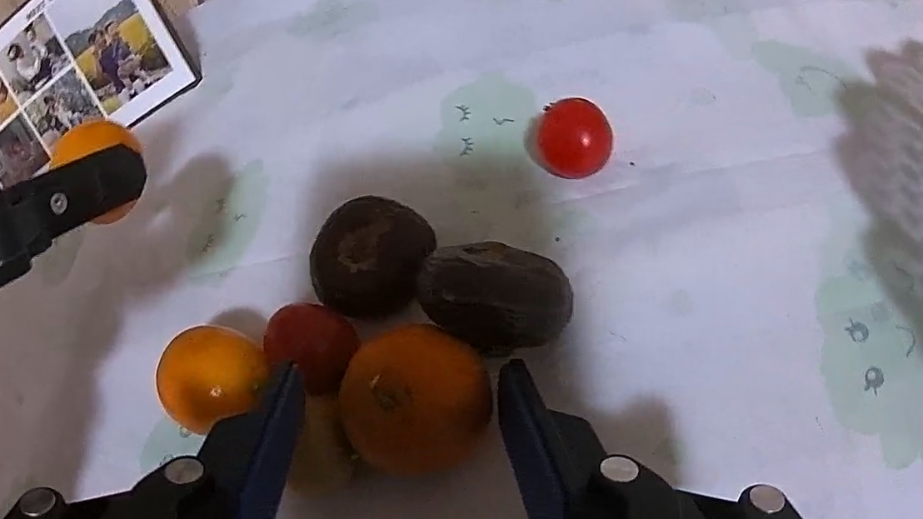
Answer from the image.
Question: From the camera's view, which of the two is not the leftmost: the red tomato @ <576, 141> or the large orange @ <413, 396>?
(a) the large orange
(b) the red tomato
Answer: b

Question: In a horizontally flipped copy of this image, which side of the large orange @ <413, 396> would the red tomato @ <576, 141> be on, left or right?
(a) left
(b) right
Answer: a

